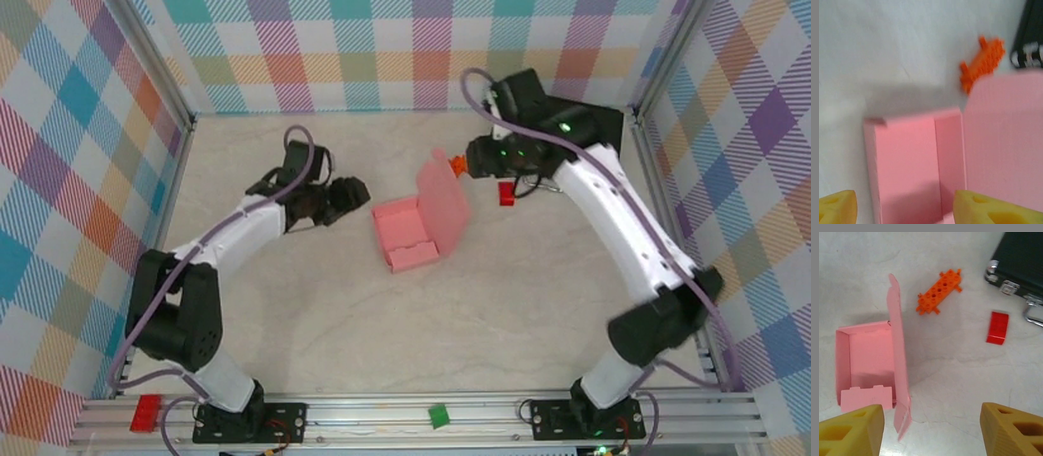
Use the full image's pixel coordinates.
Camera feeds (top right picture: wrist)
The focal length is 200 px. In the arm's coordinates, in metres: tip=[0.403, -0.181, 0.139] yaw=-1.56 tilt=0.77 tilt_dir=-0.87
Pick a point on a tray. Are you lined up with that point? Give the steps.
Tray: at (906, 165)
Going straight down, the gripper lands at: (826, 163)
Error right in the picture ≈ 0.092 m
Error up in the picture ≈ -0.012 m
Picture right, in the arm's axes = (cos(yaw), sin(yaw)) = (cos(-1.56), sin(-1.56)) = (0.011, -1.000)
Picture up, in the arm's axes = (-sin(yaw), cos(yaw)) = (1.000, 0.011)
Move = error right × picture right + error up × picture up = 0.092 × (0.011, -1.000) + (-0.012) × (1.000, 0.011) = (-0.011, -0.092) m
Goal = tip + move = (0.403, -0.181) + (-0.011, -0.092) = (0.392, -0.273) m
Distance to move = √((-0.011)² + (-0.092)²) = 0.093 m
Lined up (within 0.02 m)? 0.093 ≥ 0.02, so no
